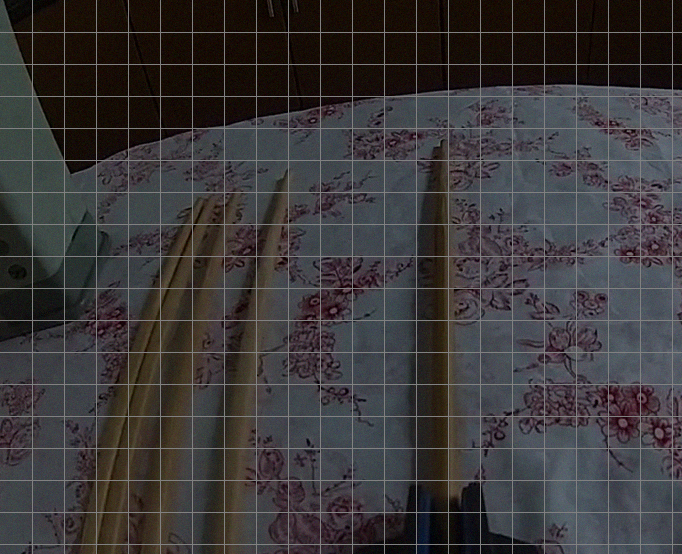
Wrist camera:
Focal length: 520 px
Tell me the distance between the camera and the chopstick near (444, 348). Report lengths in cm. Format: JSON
{"value_cm": 15.7}

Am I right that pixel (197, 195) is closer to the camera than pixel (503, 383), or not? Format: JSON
{"value": false}

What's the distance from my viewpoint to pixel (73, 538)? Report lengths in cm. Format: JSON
{"value_cm": 13.3}

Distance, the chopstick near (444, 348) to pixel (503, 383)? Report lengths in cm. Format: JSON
{"value_cm": 2.1}

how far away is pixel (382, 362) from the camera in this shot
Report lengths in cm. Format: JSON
{"value_cm": 16.1}

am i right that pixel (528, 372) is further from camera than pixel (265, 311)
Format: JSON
{"value": false}

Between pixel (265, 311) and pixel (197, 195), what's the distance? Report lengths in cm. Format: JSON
{"value_cm": 10.4}

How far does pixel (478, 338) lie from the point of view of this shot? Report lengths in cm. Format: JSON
{"value_cm": 16.1}

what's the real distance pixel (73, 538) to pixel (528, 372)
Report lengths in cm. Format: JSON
{"value_cm": 15.3}

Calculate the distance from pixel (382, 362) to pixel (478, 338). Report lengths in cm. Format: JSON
{"value_cm": 3.2}

